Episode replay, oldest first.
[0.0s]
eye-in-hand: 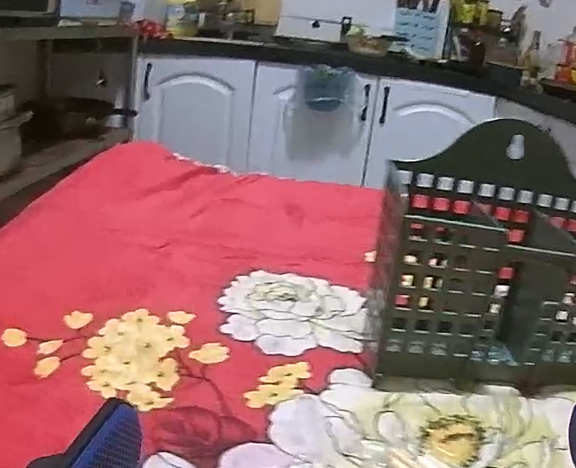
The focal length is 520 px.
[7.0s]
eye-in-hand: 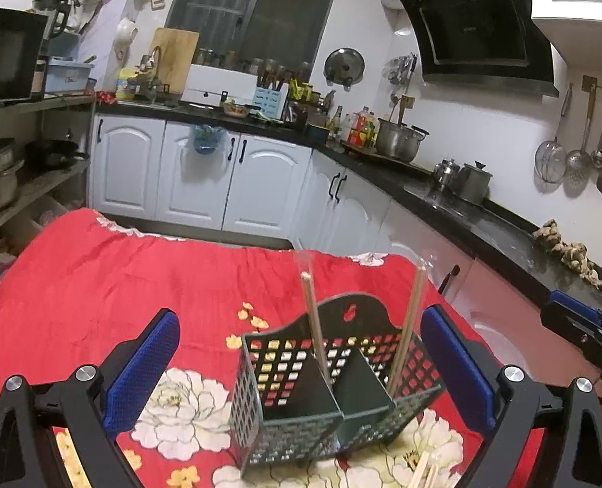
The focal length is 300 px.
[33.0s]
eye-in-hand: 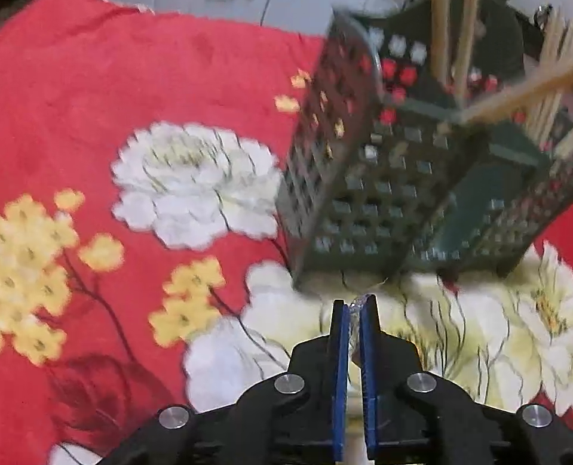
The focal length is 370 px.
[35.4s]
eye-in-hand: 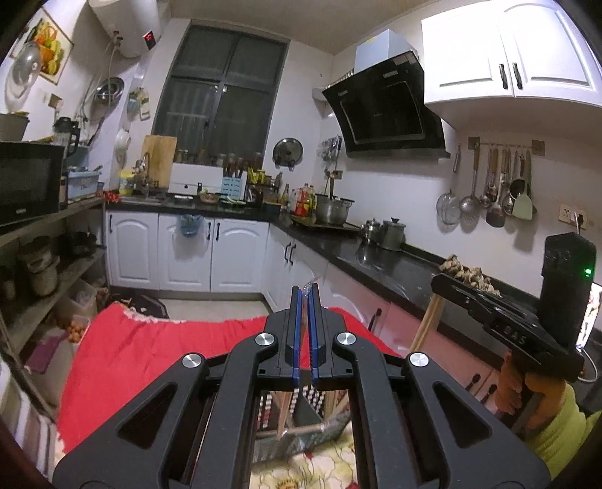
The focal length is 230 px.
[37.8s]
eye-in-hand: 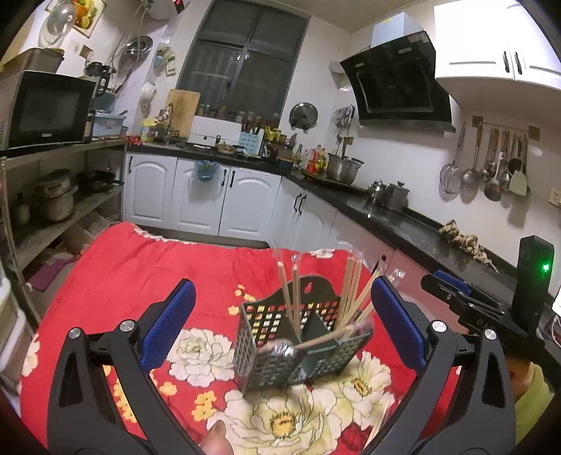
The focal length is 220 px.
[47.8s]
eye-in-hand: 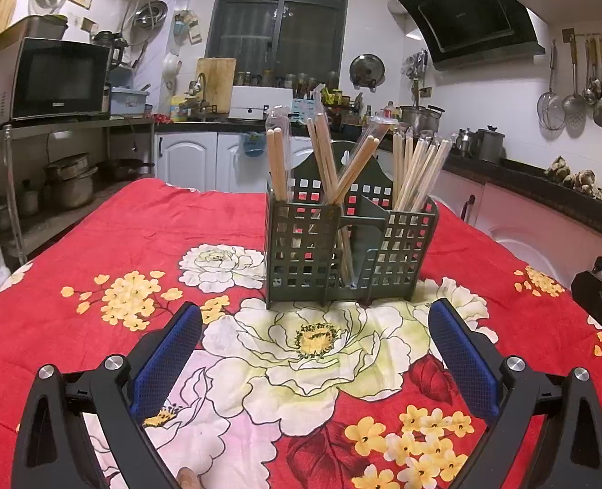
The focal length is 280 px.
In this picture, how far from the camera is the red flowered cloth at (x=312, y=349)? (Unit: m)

0.22 metres

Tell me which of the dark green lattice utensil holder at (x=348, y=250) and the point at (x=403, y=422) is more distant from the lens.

The dark green lattice utensil holder at (x=348, y=250)

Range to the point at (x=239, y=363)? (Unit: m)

0.20 metres

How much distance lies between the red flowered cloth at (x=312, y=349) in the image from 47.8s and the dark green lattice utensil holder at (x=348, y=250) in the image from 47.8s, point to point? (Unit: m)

0.11 metres

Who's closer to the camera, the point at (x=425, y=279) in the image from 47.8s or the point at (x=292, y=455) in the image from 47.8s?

The point at (x=292, y=455) in the image from 47.8s

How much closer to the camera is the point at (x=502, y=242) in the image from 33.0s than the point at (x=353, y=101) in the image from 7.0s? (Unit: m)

1.80 metres

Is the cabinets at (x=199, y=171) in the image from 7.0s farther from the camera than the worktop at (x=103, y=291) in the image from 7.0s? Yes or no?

Yes

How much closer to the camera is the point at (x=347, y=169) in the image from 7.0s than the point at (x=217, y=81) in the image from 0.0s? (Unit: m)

0.51 metres

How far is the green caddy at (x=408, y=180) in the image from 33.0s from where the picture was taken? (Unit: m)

0.16 metres

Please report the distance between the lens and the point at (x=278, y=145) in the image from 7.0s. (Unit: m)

1.54 metres

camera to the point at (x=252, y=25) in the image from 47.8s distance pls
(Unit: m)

1.84 metres

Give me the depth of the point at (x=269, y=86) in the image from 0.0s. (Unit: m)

1.71 metres

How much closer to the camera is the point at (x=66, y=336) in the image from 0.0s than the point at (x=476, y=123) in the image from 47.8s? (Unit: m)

0.86 metres

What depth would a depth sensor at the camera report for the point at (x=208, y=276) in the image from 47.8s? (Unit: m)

0.30 metres

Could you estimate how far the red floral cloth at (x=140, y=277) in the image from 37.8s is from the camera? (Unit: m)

0.37 metres

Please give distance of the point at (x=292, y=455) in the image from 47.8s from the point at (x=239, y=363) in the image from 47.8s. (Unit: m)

0.08 metres

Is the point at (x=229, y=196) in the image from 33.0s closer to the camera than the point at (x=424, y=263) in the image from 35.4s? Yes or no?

Yes

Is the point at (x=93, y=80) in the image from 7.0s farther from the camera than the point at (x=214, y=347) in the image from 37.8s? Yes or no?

Yes

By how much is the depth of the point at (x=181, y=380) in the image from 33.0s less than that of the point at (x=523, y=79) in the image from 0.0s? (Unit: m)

1.78 metres

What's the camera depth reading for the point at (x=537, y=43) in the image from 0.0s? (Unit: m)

1.95 metres

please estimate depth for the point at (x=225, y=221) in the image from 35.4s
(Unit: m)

1.57 metres

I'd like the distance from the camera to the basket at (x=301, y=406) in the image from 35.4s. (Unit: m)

0.30 metres

